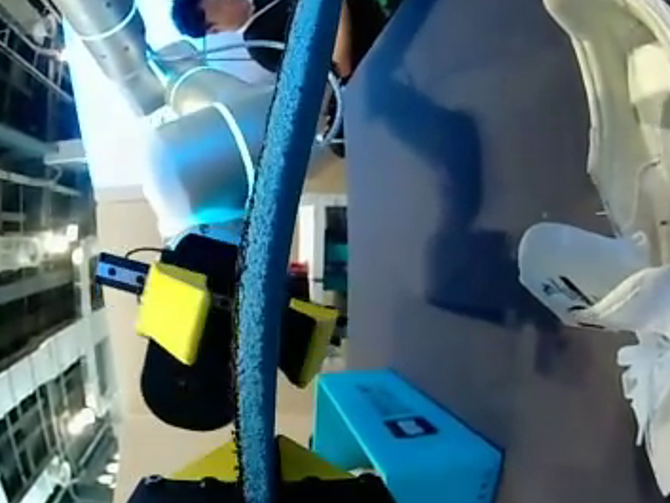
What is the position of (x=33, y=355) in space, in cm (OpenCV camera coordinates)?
(-395.1, 134.7, 408.1)

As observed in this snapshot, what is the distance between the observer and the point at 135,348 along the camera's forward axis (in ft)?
7.590

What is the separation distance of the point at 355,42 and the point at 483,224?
1.029 m

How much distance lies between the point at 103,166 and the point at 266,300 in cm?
212.3

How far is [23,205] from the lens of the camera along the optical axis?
167.39 inches

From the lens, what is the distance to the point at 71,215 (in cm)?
538.1

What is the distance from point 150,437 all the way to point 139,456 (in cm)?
15.7

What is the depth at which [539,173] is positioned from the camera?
345 millimetres

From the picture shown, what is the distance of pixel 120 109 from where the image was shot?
1.620m

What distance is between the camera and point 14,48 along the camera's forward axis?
139.08 inches

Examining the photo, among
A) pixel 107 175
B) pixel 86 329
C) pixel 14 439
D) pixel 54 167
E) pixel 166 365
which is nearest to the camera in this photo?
pixel 166 365

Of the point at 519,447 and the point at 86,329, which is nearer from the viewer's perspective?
the point at 519,447

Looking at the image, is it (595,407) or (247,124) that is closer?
(595,407)

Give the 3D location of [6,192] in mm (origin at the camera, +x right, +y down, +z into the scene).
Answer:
(-4198, -888, 3907)

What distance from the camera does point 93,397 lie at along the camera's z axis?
5.441m

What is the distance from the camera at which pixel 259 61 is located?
1.309m

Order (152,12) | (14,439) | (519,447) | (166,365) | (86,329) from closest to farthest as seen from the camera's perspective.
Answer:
(166,365) → (519,447) → (152,12) → (14,439) → (86,329)

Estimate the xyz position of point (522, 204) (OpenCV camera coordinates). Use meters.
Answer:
(0.192, -0.050, 0.374)

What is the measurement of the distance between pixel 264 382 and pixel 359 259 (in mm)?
854

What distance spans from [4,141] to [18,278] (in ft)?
6.043

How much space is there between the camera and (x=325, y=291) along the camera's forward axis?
184.3 centimetres

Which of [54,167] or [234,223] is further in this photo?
[54,167]

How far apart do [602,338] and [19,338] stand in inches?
226.11
